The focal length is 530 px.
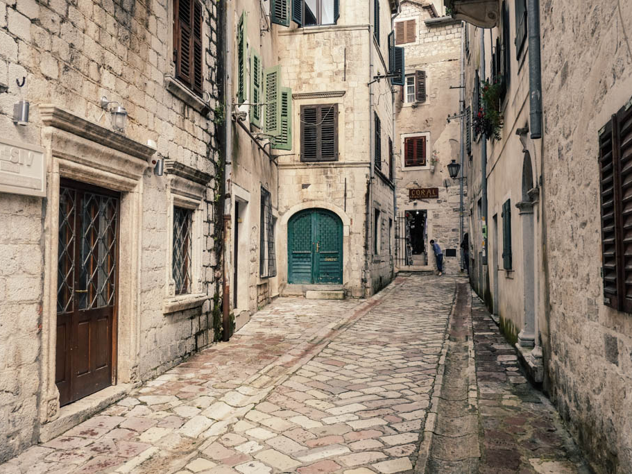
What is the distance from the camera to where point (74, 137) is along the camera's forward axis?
4.48m

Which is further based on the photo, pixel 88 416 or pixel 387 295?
pixel 387 295

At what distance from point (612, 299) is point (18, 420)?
4.14 m

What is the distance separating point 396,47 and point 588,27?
1528cm

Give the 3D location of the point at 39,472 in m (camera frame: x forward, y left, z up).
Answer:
(3.57, 1.88, -1.60)

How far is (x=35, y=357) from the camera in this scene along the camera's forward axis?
406 cm

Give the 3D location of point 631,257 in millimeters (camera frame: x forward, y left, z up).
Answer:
(2940, -1733, -111)

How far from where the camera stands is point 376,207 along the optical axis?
629 inches

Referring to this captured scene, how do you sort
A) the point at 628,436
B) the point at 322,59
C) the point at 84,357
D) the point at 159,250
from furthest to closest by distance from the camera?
1. the point at 322,59
2. the point at 159,250
3. the point at 84,357
4. the point at 628,436

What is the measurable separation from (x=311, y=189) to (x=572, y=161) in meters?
10.7

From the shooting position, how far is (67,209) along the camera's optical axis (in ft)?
15.7

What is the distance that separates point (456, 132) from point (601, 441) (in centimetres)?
2038

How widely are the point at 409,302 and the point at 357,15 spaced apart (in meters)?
7.97

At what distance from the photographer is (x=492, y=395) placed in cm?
532

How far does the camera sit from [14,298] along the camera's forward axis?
12.7 ft

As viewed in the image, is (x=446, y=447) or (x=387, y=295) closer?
(x=446, y=447)

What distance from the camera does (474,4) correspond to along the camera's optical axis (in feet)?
28.5

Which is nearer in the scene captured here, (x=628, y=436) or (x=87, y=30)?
(x=628, y=436)

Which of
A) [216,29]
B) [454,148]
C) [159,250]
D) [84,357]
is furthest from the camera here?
[454,148]

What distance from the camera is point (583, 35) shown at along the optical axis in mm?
3763

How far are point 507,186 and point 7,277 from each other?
6.97 metres

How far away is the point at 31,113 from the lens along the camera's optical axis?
404 cm

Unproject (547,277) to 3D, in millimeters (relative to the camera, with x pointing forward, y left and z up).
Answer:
(5339, -2310, -403)
